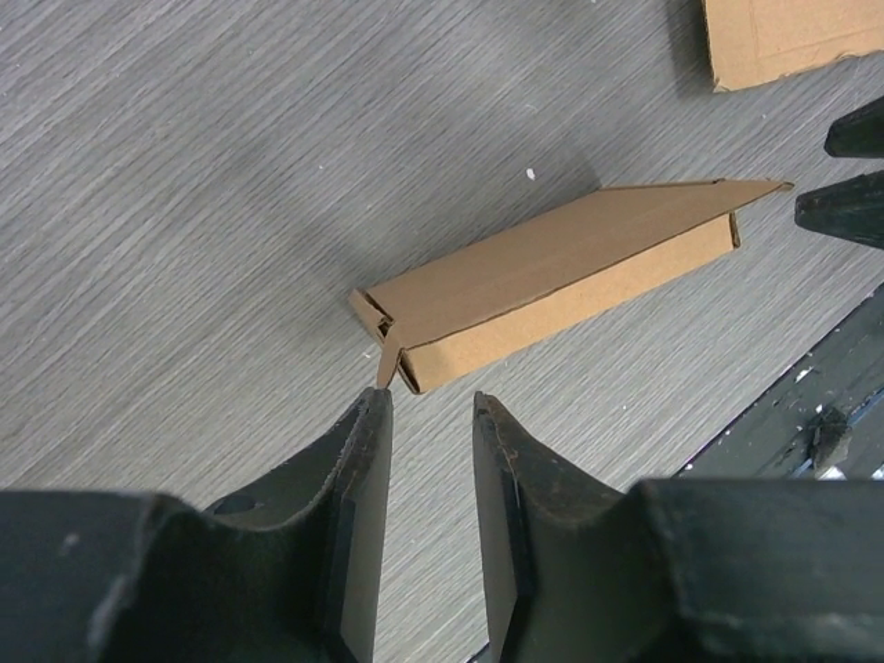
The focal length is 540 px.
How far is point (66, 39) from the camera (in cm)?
19.8
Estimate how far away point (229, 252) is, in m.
0.228
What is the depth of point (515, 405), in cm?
27.9
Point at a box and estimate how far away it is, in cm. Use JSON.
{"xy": [462, 311], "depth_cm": 16.3}
